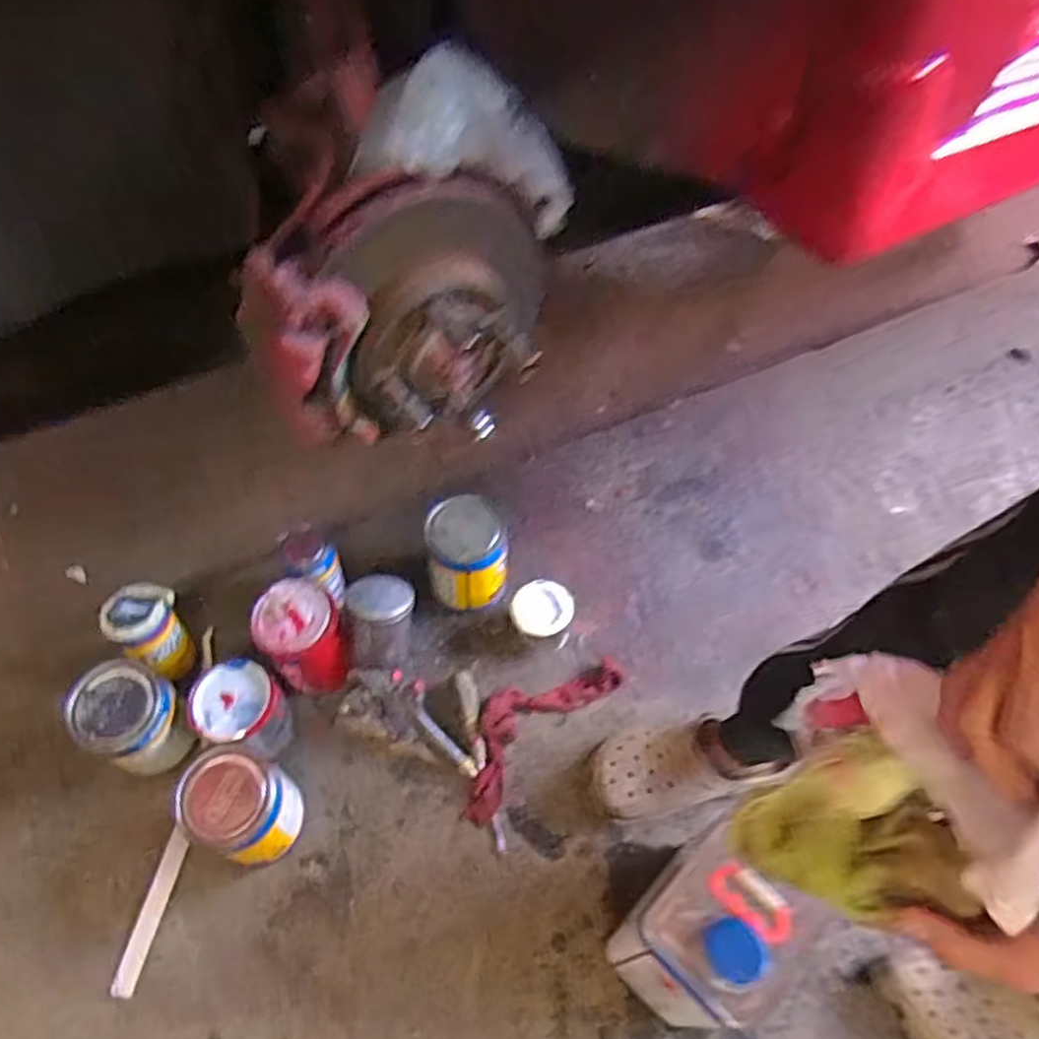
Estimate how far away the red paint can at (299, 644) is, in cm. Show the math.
Edges: (299, 578), (300, 693)
Real size ≈ 14.3 cm
Apparent size = √((300 − 299)² + (693 − 578)²) = 115 px
Focal length ≈ 730 px
Distance from the camera = focal length × real size ÷ apparent size = 730 × 14.3 ÷ 115 = 90.8 cm
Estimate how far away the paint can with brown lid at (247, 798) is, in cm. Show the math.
Edges: (174, 806), (305, 806)
Real size ≈ 14.5 cm
Apparent size = 305 − 174 = 131 px
Distance from the camera = focal length × real size ÷ apparent size = 730 × 14.5 ÷ 131 = 80.8 cm
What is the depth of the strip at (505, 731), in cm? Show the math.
Edges: (615, 663), (468, 820)
Real size ≈ 26.9 cm
Apparent size = √((615 − 468)² + (820 − 663)²) = 215 px
Distance from the camera = focal length × real size ÷ apparent size = 730 × 26.9 ÷ 215 = 91.3 cm
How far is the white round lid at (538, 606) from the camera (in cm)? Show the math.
Edges: (508, 609), (575, 609)
Real size ≈ 8.5 cm
Apparent size = 575 − 508 = 67 px
Distance from the camera = focal length × real size ÷ apparent size = 730 × 8.5 ÷ 67 = 92.6 cm
